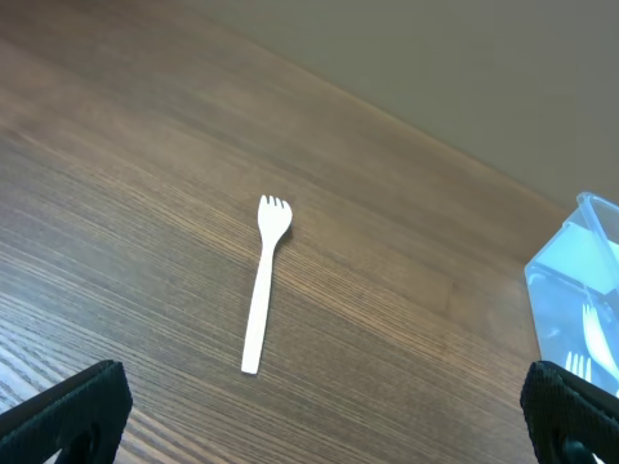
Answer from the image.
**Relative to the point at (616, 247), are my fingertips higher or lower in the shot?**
lower

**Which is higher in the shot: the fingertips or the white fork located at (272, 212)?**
the white fork located at (272, 212)

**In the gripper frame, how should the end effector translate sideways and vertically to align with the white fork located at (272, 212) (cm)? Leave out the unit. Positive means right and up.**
(-4.5, -6.2)

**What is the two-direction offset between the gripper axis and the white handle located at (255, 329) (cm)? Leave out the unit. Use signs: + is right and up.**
(-4.6, -10.2)

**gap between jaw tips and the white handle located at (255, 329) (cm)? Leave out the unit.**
18.2

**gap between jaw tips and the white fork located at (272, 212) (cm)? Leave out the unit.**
25.3

